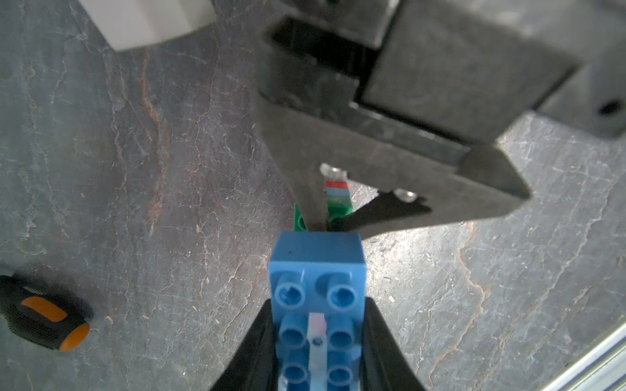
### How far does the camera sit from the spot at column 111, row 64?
16.2cm.

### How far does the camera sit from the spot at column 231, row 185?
17.6cm.

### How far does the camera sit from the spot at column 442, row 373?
20.2cm.

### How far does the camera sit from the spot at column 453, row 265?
17.8cm.

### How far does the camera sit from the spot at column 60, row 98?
17.1cm.

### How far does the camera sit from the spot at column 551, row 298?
17.8cm.

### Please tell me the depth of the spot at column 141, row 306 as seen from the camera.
21.1cm.

